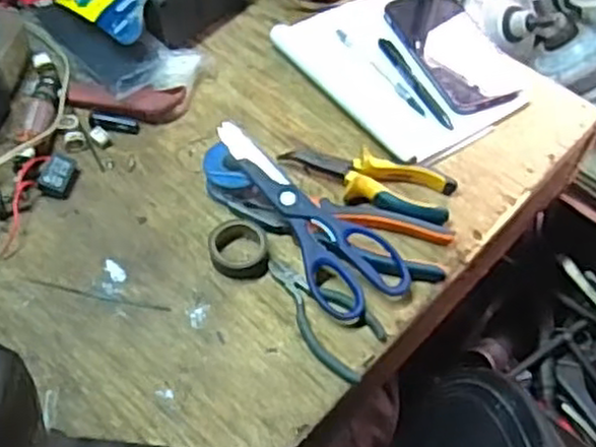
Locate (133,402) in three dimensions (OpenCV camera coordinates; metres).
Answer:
(-0.126, 0.137, 0.568)

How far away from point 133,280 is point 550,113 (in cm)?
43.0

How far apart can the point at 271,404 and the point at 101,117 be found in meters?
0.32

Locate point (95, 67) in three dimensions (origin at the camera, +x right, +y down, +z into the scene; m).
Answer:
(-0.198, -0.152, 0.724)

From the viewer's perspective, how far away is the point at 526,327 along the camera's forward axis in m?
0.84

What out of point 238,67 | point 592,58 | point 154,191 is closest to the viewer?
point 154,191

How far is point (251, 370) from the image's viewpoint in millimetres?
587

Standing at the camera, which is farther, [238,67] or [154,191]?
[238,67]

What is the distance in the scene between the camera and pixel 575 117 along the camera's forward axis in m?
0.73

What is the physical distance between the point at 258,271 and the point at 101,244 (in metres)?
0.14

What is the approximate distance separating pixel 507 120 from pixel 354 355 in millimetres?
286

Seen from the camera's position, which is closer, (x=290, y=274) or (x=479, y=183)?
(x=290, y=274)

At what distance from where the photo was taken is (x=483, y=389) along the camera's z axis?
1.808ft

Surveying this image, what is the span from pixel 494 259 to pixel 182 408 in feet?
1.14

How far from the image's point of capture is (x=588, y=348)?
2.690 ft

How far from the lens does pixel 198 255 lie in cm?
64.0

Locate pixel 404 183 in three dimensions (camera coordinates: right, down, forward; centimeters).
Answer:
(9.7, -3.7, 68.2)

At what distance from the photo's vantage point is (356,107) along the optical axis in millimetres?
725

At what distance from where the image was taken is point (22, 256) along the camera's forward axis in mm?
635

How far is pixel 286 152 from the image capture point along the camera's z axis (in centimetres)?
70.0

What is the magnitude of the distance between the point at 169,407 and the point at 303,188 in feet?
0.76

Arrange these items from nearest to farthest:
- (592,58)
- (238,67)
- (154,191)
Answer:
(154,191)
(238,67)
(592,58)

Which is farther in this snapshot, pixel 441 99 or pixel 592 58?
pixel 592 58
